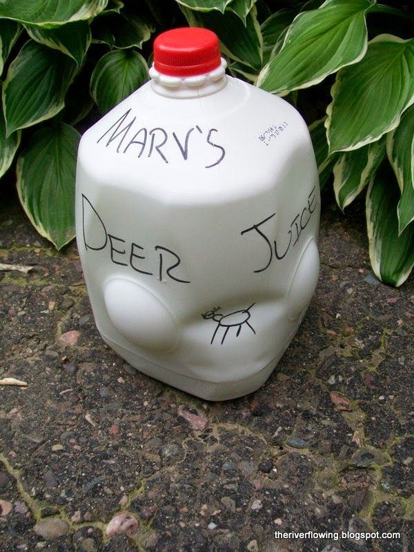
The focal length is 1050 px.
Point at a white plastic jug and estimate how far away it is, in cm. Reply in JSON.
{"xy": [197, 223], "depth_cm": 61.3}
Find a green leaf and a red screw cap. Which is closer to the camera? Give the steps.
Green leaf: pixel (50, 182), depth ≈ 88.6 cm
Red screw cap: pixel (186, 52), depth ≈ 61.5 cm
Compare the depths: 61.5 < 88.6
Closer: red screw cap
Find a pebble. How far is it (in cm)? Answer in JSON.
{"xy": [367, 457], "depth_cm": 68.9}
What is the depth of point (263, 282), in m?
0.652
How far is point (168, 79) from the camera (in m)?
0.623
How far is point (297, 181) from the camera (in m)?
0.649
